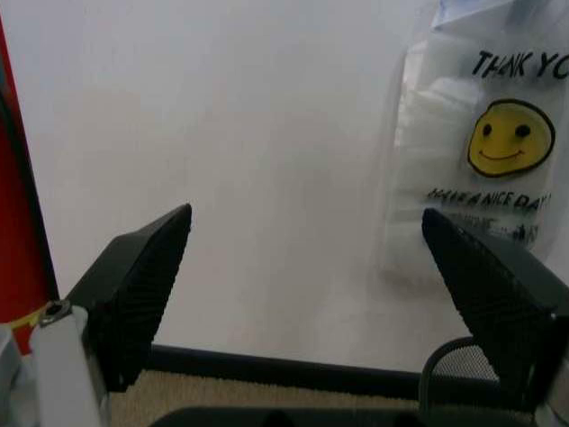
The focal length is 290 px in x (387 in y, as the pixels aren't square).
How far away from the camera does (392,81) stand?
1.469ft

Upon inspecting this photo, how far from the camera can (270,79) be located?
45.8 cm

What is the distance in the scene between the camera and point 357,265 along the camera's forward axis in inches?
21.01

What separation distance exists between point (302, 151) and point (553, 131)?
0.375m

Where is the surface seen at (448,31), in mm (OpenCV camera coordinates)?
(232, -193, 412)

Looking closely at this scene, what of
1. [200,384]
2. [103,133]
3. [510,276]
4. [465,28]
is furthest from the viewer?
[200,384]

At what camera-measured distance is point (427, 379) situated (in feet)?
1.886

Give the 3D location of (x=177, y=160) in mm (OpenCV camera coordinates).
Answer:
(-184, -68, 503)

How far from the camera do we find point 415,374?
59.2 cm

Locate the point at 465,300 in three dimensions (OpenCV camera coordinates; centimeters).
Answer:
(6.2, 2.2, 10.0)

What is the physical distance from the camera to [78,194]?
532 mm

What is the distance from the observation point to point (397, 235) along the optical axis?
1.587 ft

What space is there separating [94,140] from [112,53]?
117 mm

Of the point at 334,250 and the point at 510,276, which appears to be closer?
the point at 510,276

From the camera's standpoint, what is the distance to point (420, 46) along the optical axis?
41.7 centimetres

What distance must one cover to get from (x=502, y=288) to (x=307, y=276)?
0.468m

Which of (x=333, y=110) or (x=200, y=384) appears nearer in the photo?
(x=333, y=110)

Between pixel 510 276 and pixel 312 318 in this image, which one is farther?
pixel 312 318

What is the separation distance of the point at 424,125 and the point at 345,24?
0.531ft

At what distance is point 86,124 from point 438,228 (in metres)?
0.564

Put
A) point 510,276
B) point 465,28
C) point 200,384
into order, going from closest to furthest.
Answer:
point 510,276
point 465,28
point 200,384

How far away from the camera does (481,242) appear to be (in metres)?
0.095

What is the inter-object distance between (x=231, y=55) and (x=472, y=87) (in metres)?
0.355
